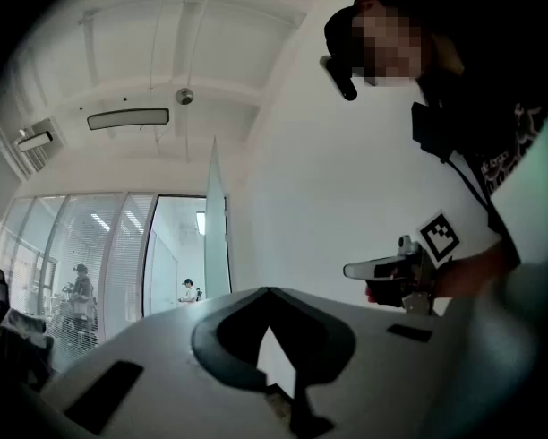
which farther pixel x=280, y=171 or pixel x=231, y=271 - Pixel x=231, y=271.
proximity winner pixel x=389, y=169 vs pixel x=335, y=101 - Pixel x=389, y=169.
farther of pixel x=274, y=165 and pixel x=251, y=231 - Pixel x=251, y=231.
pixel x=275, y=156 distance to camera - 4.0 ft.
